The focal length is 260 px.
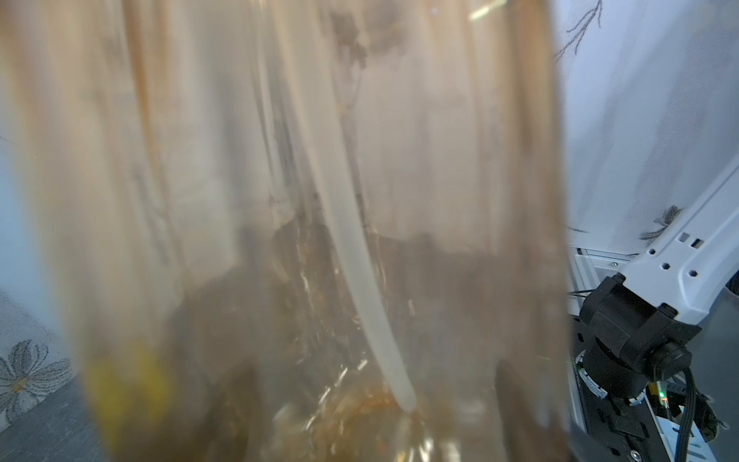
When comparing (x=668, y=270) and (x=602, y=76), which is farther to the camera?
(x=602, y=76)

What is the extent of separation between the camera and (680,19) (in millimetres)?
397

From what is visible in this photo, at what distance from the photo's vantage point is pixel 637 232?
1.810 ft

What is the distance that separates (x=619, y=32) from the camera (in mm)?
426

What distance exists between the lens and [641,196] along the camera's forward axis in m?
0.52

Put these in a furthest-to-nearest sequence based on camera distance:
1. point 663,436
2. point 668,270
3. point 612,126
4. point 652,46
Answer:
point 612,126 → point 652,46 → point 663,436 → point 668,270

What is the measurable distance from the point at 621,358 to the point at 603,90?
442mm

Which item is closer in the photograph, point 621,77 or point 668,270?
point 668,270

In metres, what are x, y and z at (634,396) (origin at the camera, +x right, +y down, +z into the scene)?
(0.277, 0.169, 0.275)

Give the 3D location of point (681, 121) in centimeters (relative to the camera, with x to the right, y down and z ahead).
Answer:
(53.4, -17.4, 44.9)

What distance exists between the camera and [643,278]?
0.816 feet

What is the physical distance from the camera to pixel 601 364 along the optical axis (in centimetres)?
30.5

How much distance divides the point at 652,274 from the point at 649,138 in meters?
0.39

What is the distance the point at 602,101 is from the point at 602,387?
0.45 metres

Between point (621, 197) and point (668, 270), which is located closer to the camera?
point (668, 270)

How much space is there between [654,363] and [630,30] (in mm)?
487

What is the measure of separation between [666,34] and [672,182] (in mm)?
246

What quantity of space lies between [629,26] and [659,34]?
0.146 feet

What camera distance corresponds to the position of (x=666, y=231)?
251 millimetres

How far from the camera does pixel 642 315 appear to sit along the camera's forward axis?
9.78 inches

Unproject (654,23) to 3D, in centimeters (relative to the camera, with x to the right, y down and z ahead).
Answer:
(44.2, -30.5, 40.8)

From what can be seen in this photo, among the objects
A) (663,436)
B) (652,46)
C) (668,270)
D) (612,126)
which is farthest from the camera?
(612,126)

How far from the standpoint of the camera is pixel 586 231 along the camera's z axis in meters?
0.58
